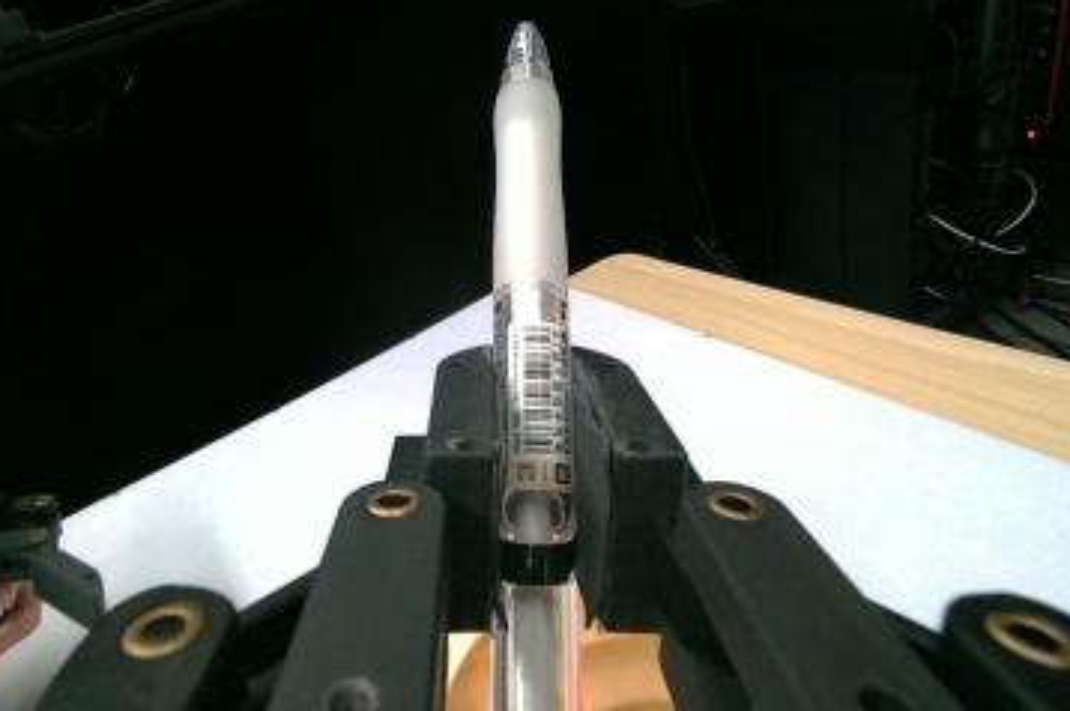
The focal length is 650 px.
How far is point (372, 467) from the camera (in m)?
0.405
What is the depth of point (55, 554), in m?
0.261
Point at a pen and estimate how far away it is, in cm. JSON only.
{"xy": [536, 598], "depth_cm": 8.6}
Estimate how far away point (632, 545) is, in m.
0.075
